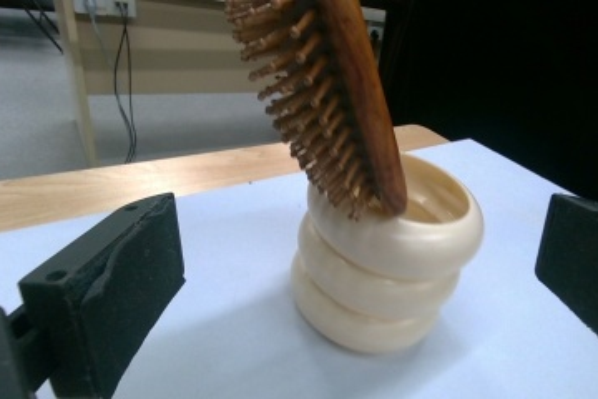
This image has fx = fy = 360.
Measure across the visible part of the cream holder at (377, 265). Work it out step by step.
True size ≈ 12.5 cm
Opposite edges: (325, 334), (425, 162)
Apparent size = √((425 - 325)² + (334 - 162)²) = 199 px
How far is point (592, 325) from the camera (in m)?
0.078
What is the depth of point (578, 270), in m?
0.082
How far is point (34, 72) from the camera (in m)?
2.165
